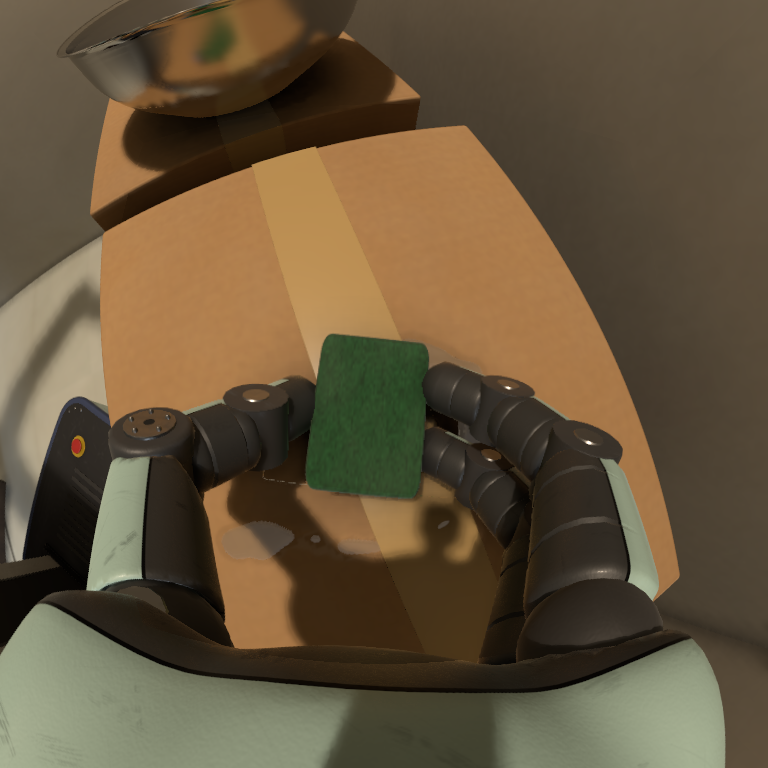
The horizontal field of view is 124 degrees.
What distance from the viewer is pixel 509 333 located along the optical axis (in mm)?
188

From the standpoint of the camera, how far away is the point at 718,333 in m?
0.19

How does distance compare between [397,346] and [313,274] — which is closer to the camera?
[397,346]

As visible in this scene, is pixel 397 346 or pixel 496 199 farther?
pixel 496 199

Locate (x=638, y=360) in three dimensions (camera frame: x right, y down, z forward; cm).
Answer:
(25.7, -2.4, 29.5)

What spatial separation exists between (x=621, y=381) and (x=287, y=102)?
1.096ft

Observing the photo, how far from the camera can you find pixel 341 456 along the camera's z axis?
0.14 meters

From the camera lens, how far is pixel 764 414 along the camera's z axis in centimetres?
16.2

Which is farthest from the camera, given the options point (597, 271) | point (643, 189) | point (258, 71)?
point (597, 271)

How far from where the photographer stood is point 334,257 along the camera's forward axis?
0.630ft

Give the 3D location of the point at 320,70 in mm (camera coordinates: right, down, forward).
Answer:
(-62, -304, 247)

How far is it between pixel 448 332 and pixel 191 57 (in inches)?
9.11

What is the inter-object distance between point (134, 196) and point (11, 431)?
134.7 centimetres

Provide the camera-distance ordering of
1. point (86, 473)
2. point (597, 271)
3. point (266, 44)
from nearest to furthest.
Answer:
point (266, 44) < point (597, 271) < point (86, 473)

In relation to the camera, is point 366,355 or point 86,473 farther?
point 86,473

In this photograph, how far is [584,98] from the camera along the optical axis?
21.1cm

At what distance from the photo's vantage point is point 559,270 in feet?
0.66

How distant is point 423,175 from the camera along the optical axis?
8.39 inches

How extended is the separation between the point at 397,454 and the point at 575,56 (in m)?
0.36

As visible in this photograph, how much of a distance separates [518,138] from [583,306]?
0.26m

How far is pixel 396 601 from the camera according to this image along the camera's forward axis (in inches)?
5.95

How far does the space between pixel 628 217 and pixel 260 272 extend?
0.30 m

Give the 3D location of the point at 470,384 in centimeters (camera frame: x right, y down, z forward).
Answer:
(3.2, 0.0, 13.0)
